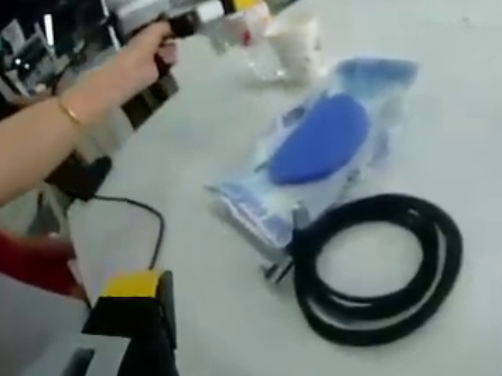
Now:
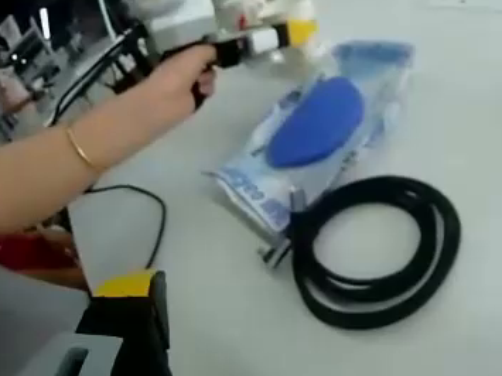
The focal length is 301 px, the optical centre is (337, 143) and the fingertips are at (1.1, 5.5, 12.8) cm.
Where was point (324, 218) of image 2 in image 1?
[327, 236]
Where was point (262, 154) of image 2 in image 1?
[264, 171]
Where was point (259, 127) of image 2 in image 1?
[262, 143]
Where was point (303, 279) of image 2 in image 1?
[305, 296]
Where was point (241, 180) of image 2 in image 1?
[243, 196]
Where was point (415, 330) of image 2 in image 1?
[416, 347]
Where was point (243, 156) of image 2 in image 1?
[246, 172]
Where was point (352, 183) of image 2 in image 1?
[355, 201]
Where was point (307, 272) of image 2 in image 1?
[309, 289]
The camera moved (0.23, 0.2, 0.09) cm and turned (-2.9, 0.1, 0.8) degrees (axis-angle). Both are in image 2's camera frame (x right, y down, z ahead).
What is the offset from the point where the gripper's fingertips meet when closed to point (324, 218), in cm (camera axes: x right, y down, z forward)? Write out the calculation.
Same point in image 1: (327, 236)
Lens distortion: small
Without the rotation = (327, 236) rotated by (2.9, -0.1, -0.8) degrees = (328, 220)
Shift in x = 328 − 324 = 4 px, too small to triangulate
Depth by eye ≈ 20.7 cm
Right of the camera = (x − centre x) × depth / focal length = (324 − 337) × 20.7 / 301 = -0.9 cm
Down from the camera = (y − centre y) × depth / focal length = (218 − 143) × 20.7 / 301 = 5.2 cm
Offset = (right, down, depth) − fingertips = (-0.9, 5.2, 20.7) − (1.1, 5.5, 12.8) = (-2.0, -0.3, 7.9) cm
If I closed now, would that point be between the fingertips? no
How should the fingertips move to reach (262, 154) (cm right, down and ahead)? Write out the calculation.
Same point in image 1: (264, 171)
Lens distortion: small
Without the rotation = (264, 171) rotated by (2.9, -0.1, -0.8) degrees = (264, 157)
Shift in y = 157 − 154 = 3 px, too small to triangulate
Depth by eye ≈ 27.5 cm
Right of the camera = (x − centre x) × depth / focal length = (262 − 337) × 27.5 / 301 = -6.9 cm
Down from the camera = (y − centre y) × depth / focal length = (154 − 143) × 27.5 / 301 = 1.0 cm
Offset = (right, down, depth) − fingertips = (-6.9, 1.0, 27.5) − (1.1, 5.5, 12.8) = (-8.0, -4.5, 14.7) cm
If I closed now, would that point be between the fingertips? no
